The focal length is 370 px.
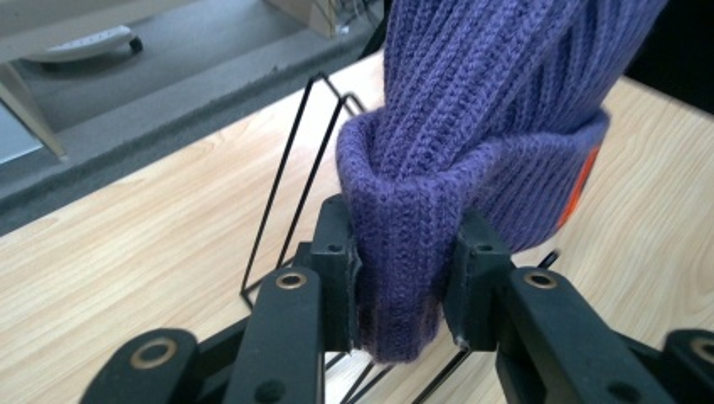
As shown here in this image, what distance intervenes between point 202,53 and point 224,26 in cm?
23.0

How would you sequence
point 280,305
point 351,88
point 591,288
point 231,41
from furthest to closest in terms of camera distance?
point 231,41 → point 351,88 → point 591,288 → point 280,305

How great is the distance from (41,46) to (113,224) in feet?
3.331

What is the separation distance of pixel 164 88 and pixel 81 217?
1252mm

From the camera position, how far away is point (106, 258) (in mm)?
331

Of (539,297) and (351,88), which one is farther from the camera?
(351,88)

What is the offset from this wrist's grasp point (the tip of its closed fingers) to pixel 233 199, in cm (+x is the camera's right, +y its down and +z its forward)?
(-13.7, -1.0, 26.1)

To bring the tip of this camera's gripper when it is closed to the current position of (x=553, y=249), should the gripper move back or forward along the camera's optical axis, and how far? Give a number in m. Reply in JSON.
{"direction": "forward", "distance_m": 0.226}

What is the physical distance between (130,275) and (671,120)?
25.04 inches

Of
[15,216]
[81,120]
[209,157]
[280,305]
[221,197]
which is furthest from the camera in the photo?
[81,120]

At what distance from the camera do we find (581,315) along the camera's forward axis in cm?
6.1

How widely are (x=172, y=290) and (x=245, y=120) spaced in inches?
8.85

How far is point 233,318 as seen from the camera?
0.986 feet

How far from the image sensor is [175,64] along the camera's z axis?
1512mm

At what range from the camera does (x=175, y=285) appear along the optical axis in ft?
1.040

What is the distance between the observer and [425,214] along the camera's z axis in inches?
3.15

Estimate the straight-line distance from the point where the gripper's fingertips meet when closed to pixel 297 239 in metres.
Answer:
0.243

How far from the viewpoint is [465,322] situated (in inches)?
3.22

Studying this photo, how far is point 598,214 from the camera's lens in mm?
369

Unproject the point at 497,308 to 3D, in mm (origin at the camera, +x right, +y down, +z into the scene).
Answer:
(30, 23, 78)

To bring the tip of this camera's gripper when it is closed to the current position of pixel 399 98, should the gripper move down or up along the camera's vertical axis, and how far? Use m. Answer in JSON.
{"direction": "up", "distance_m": 0.032}

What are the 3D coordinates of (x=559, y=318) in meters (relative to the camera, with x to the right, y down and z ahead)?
(0.034, 0.019, 0.060)

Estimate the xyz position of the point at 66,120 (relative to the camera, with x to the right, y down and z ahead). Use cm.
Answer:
(-104.5, -29.5, 130.2)

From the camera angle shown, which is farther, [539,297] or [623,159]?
[623,159]

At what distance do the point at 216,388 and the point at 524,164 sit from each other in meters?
0.085

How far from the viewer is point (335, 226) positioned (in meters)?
0.088
